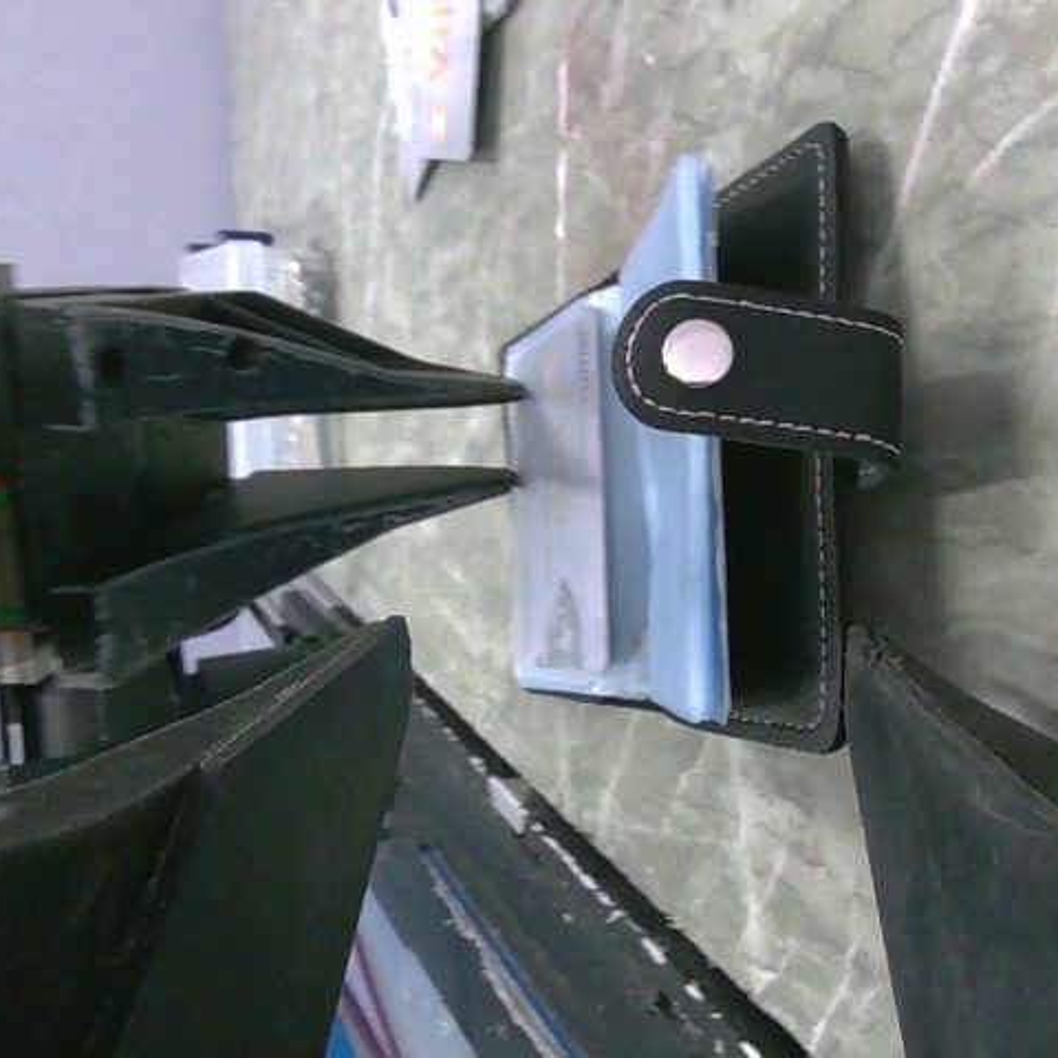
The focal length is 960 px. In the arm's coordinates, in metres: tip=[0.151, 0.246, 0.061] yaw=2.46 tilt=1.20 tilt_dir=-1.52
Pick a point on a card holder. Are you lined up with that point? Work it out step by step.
Card holder: pixel (754, 364)
Spot straight below the gripper: (796, 621)
Offset right in the image ≈ 0.017 m (as if seen from straight overhead; perspective puts the point's pixel left of the landing spot)
Offset up in the image ≈ 0.042 m
Image right, in the arm's axes = (cos(yaw), sin(yaw)) = (cos(2.46), sin(2.46)) = (-0.777, 0.630)
Image up, in the arm's axes = (-sin(yaw), cos(yaw)) = (-0.630, -0.777)
Move = offset right × image right + offset up × image up = 0.017 × (-0.777, 0.630) + 0.042 × (-0.630, -0.777) = (-0.040, -0.022) m
Goal = tip + move = (0.151, 0.246) + (-0.040, -0.022) = (0.111, 0.224) m
Length of the move = √((-0.040)² + (-0.022)²) = 0.046 m
Lined up (within 0.02 m)? 0.046 ≥ 0.02, so no
